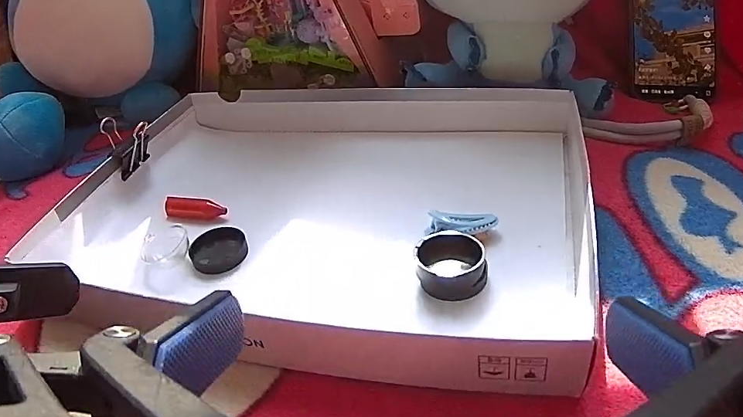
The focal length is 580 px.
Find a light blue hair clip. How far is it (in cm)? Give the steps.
Location: (464, 221)
Opposite edges: (430, 222), (497, 222)
Size in pixels = 497 - 430 = 67 px
Physical size: about 3.6 cm
Depth = focal length * physical size / size in pixels = 580 * 3.6 / 67 = 31.2 cm
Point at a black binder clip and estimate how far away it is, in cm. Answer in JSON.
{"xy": [133, 150], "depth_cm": 35.8}
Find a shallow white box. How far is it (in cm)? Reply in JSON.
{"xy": [406, 358], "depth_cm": 21.3}
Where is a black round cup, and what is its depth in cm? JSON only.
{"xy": [450, 263], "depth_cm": 27.7}
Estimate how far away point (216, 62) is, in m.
0.48
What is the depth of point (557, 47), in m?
0.42
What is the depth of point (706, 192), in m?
0.32
